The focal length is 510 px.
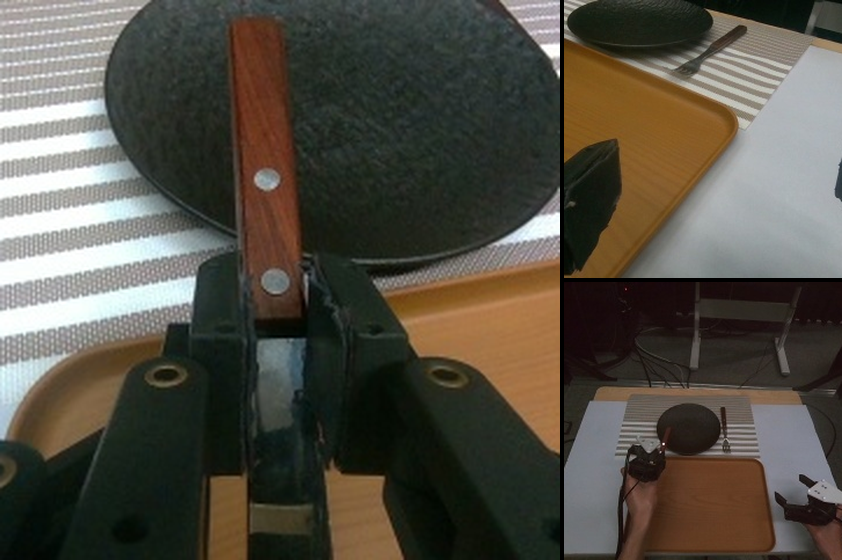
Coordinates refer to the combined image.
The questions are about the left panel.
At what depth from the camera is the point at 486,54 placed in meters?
0.265

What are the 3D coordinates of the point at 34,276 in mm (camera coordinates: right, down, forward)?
(-96, -1, 188)

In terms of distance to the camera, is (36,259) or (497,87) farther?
(497,87)

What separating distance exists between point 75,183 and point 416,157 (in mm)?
151

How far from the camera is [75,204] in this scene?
208 mm

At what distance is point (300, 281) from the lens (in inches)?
3.75

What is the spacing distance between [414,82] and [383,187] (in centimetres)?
7.5

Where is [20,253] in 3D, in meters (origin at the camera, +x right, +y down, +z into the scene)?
(-0.104, -0.011, 0.192)

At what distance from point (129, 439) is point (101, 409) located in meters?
0.113

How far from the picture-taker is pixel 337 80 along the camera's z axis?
25.6cm

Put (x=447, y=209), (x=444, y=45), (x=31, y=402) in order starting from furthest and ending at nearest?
(x=444, y=45) > (x=447, y=209) > (x=31, y=402)

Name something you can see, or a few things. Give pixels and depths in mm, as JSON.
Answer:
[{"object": "knife", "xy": [262, 164], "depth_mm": 101}]

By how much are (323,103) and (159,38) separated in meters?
0.087

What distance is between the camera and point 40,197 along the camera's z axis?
8.20 inches

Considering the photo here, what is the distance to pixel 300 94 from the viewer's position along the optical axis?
0.813 ft

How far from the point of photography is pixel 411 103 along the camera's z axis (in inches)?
9.92

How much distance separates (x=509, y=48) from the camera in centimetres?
26.3

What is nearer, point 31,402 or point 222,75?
point 31,402
